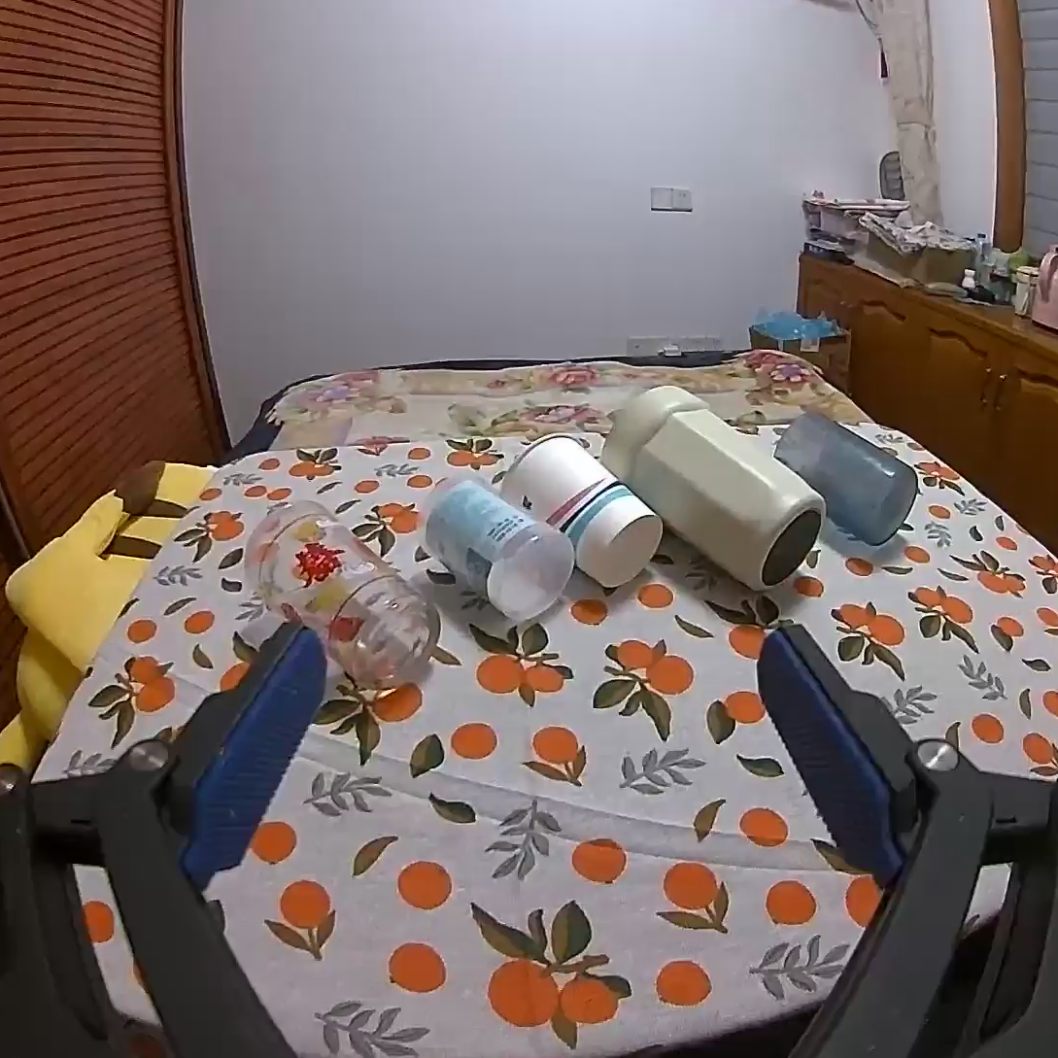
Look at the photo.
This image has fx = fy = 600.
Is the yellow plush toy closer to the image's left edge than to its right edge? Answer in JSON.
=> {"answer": "yes"}
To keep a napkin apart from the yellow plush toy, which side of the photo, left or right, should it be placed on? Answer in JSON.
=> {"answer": "right"}
